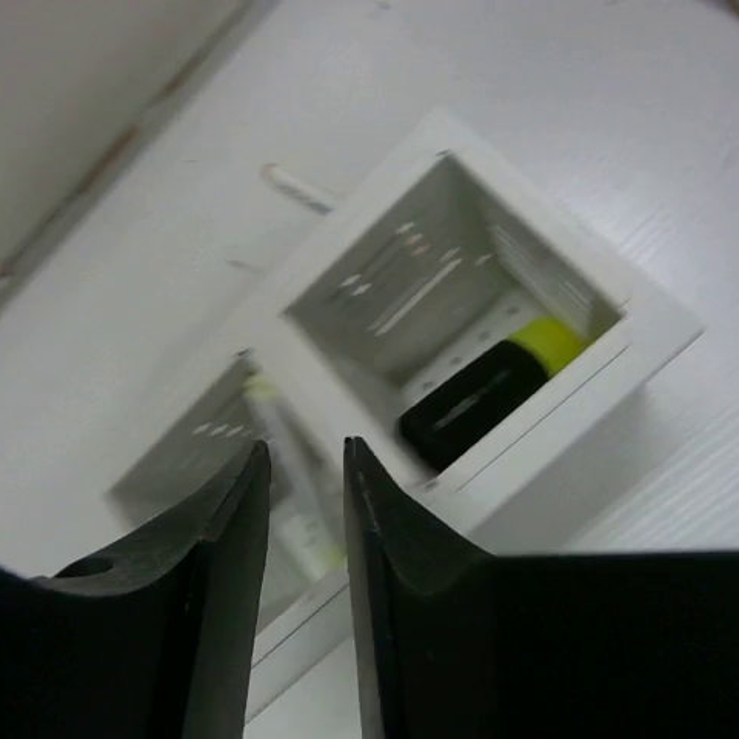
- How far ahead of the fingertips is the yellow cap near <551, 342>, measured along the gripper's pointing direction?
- 0.064 m
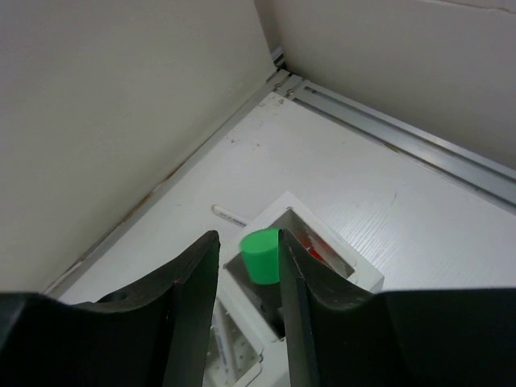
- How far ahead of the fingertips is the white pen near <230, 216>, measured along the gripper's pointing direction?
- 0.178 m
